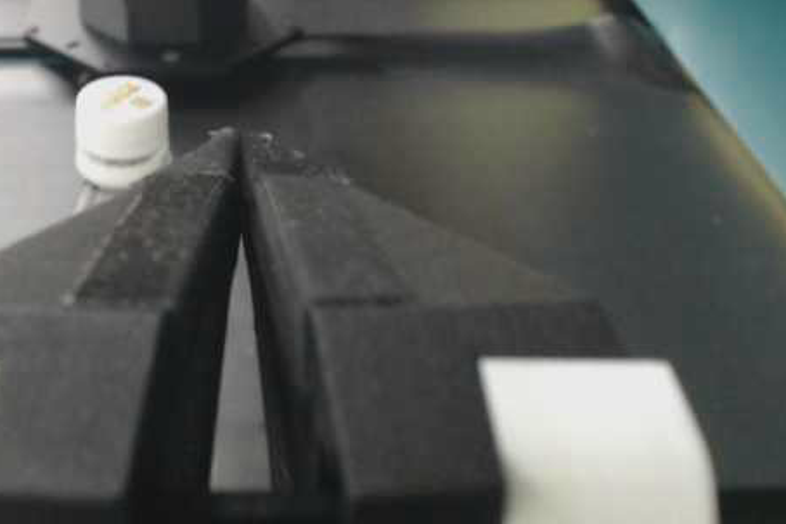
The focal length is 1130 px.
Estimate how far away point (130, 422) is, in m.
0.080
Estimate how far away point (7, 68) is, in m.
0.854
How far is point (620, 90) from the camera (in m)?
0.825
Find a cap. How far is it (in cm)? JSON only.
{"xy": [122, 128], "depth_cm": 37.7}
